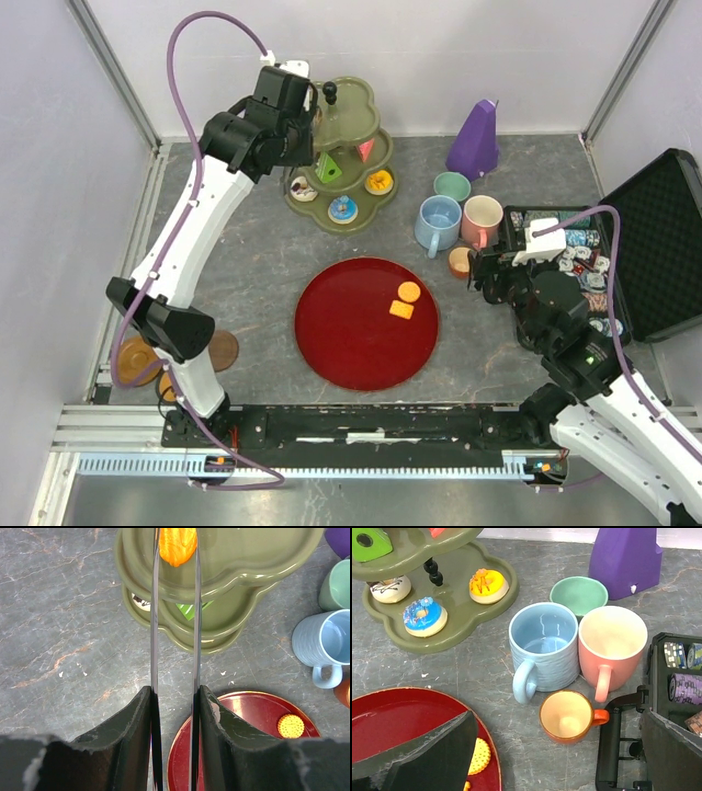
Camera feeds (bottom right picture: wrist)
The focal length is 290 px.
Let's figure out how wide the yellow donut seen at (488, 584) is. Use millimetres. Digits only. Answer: 68
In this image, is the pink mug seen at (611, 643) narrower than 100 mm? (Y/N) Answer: Y
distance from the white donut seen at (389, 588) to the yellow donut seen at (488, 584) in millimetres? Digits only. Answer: 176
